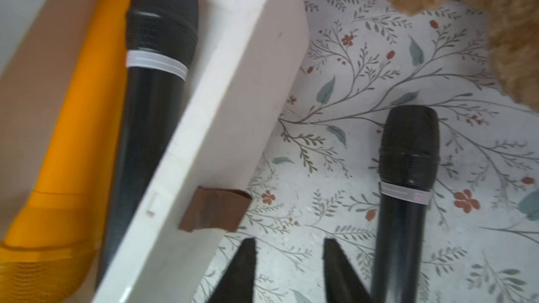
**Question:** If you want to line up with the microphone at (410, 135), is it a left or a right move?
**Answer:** right

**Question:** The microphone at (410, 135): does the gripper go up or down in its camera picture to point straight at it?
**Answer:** up

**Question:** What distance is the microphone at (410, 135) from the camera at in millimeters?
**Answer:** 165

